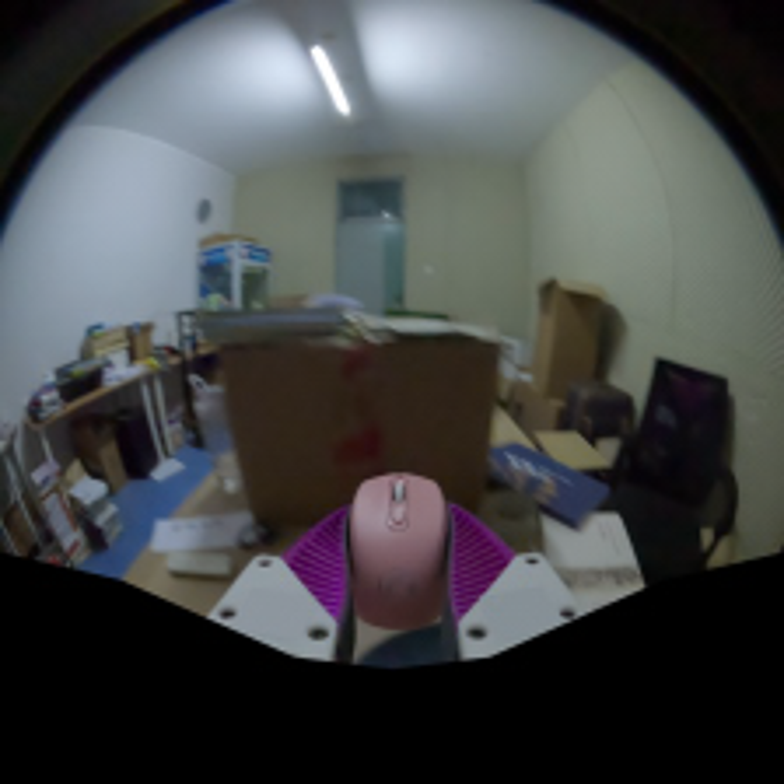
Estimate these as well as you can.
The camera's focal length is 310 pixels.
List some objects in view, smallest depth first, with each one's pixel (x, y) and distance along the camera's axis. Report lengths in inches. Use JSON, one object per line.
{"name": "white paper sheet", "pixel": [596, 561], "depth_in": 13.2}
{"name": "brown cardboard box", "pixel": [309, 425], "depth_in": 16.8}
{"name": "white paper sheet", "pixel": [222, 530], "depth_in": 17.4}
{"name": "blue book", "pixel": [565, 495], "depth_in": 19.8}
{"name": "black bag", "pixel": [596, 411], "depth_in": 57.4}
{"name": "brown cardboard box", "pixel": [565, 351], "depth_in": 72.2}
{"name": "brown cardboard box", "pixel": [141, 341], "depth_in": 72.8}
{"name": "brown cardboard box", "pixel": [526, 407], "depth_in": 87.3}
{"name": "brown cardboard box", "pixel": [281, 302], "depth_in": 124.5}
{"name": "door", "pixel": [369, 250], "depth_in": 139.6}

